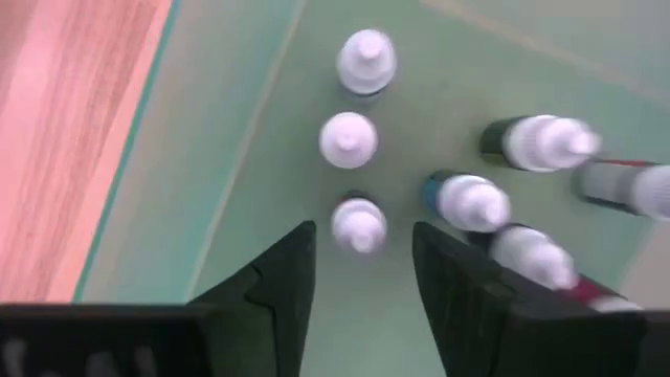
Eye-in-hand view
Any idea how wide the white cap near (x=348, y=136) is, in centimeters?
1.8 cm wide.
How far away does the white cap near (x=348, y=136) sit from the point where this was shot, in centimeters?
It's 10.0 cm away.
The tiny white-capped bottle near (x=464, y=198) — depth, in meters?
I'd estimate 0.104 m.
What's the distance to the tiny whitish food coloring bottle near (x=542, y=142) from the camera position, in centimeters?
Roughly 10.1 cm from the viewpoint.
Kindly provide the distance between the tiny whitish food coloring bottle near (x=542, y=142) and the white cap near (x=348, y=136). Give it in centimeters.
My estimate is 5.8 cm.
